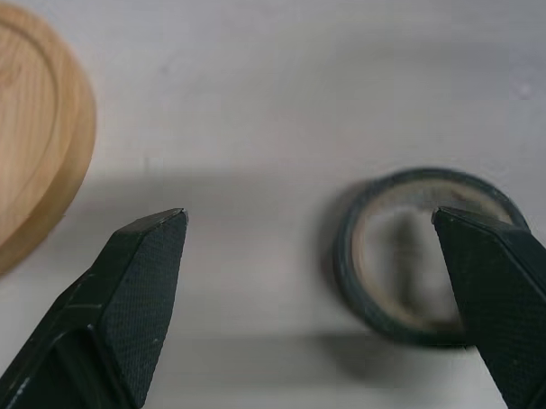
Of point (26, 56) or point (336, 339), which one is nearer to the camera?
point (336, 339)

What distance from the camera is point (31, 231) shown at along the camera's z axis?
0.117 m

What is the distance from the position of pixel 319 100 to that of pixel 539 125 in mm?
75

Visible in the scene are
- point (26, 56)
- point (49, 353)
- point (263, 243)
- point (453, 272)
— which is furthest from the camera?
point (26, 56)

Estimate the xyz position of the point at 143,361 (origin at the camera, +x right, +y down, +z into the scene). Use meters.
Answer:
(-0.025, 0.031, 0.070)

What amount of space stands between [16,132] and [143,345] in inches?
4.09

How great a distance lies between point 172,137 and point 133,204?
2.7 centimetres

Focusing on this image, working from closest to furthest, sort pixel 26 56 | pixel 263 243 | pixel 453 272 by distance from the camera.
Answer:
pixel 453 272 → pixel 263 243 → pixel 26 56

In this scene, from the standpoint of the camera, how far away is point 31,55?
139mm

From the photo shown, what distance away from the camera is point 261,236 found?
0.111 metres

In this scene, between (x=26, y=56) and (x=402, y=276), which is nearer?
(x=402, y=276)

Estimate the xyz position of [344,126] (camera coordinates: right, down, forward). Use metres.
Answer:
(0.025, -0.027, 0.122)

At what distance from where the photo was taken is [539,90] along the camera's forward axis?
12.4 centimetres

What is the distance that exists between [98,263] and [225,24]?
11.6 centimetres

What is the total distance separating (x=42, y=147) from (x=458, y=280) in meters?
0.139

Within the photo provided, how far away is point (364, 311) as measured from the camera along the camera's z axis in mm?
93

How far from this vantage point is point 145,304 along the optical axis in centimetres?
7.3

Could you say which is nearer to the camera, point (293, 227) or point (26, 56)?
point (293, 227)

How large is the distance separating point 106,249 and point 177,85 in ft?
0.279

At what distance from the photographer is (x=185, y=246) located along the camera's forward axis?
111mm

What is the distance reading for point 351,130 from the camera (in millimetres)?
121

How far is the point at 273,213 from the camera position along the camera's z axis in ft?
0.373

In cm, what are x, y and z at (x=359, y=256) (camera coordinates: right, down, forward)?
(2.4, 1.4, 9.9)
